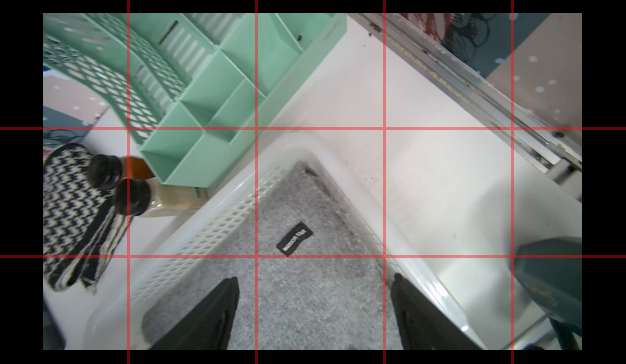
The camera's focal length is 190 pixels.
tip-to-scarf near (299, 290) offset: 0.016 meters left, then 0.099 meters down, then 0.068 meters forward
